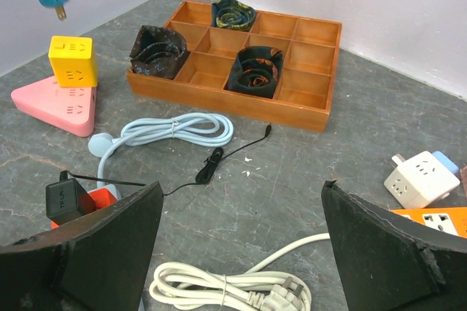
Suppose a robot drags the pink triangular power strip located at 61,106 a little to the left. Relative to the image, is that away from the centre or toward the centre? Away from the centre.
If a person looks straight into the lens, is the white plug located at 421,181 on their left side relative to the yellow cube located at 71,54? Yes.
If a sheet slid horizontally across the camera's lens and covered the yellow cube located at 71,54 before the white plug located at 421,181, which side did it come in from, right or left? Left.
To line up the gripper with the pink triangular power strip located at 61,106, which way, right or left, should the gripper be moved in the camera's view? Left.
